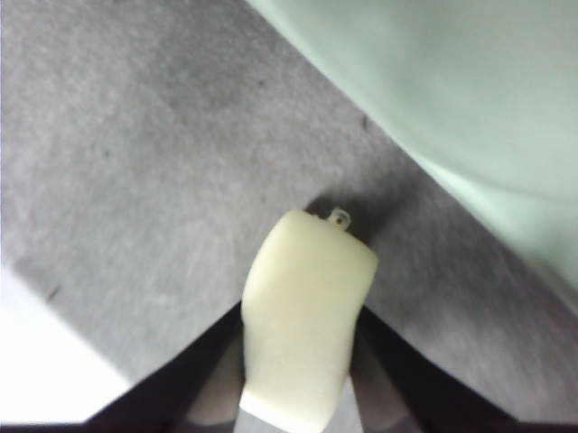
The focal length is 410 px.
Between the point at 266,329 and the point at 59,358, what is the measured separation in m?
0.120

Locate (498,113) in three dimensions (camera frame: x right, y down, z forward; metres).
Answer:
(0.054, -0.027, 0.109)

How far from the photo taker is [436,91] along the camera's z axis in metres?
0.107

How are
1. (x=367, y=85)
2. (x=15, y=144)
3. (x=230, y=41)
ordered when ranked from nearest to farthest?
(x=367, y=85), (x=230, y=41), (x=15, y=144)

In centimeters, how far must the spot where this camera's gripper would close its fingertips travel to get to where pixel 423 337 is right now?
4.5

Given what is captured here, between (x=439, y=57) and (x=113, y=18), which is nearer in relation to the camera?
(x=439, y=57)

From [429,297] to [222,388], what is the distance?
7.4cm

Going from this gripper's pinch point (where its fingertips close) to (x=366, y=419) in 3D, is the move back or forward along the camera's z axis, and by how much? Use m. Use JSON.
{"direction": "back", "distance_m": 0.024}

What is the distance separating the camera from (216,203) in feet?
0.465

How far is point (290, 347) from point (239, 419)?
7.7 cm

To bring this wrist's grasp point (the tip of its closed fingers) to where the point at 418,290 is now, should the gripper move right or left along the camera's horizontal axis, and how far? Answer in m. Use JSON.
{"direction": "right", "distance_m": 0.039}

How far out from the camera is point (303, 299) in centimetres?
10.3

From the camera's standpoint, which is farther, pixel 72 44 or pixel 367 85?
pixel 72 44

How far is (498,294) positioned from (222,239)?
92mm

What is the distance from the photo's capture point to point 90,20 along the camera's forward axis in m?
0.138

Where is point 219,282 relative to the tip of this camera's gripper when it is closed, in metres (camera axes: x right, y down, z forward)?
(-0.029, -0.005, 0.025)

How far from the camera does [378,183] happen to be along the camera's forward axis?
0.421ft

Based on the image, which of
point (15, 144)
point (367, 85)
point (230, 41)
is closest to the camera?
point (367, 85)

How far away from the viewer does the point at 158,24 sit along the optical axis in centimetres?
13.3

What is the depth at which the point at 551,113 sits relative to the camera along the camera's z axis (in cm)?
10.7

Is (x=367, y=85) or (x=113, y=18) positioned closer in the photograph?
(x=367, y=85)

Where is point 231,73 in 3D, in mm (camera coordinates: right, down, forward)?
(-21, -46, 131)

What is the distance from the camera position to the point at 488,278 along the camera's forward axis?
0.127m

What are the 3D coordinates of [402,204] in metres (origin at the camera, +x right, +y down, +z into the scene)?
(0.033, -0.003, 0.128)

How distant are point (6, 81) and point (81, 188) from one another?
0.048 meters

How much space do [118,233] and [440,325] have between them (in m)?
0.119

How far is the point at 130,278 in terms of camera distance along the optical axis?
15.6 centimetres
